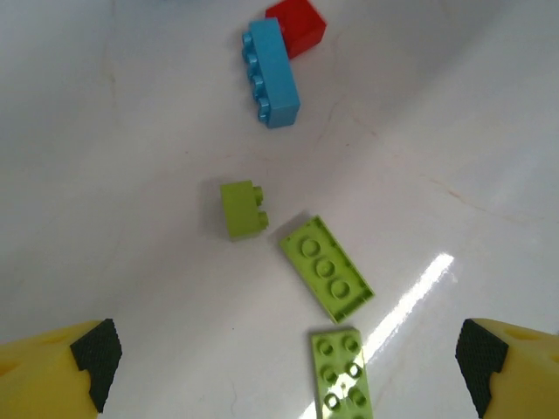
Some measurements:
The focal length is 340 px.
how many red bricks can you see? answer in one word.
one
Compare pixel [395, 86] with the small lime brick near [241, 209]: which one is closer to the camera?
the small lime brick near [241, 209]
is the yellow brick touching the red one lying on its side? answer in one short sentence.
the brick touching the red one is actually blue, and it is lying on its side.
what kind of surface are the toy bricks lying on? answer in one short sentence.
they're on a smooth, whitish surface with some scuffs and a bright streak of glare.
